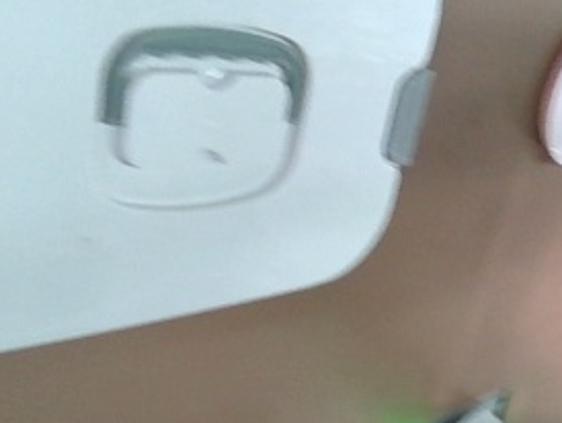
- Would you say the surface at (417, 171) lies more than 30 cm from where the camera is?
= Yes
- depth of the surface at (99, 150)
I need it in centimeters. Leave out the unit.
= 39.6
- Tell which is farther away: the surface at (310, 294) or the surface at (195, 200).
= surface at (310, 294)
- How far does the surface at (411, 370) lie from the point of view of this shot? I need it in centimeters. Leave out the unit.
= 95.8
